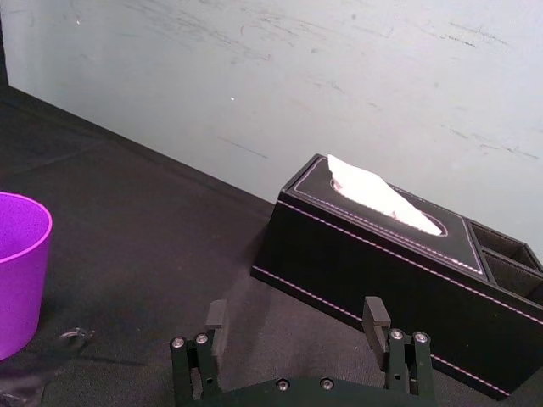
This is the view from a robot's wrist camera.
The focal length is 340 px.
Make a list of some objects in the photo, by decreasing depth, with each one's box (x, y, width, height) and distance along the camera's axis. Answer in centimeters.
white tissue: [328, 155, 113, 81]; 29.9 cm
black leather tissue box: [252, 155, 291, 244]; 24.5 cm
purple plastic cup: [0, 192, 53, 168]; 19.6 cm

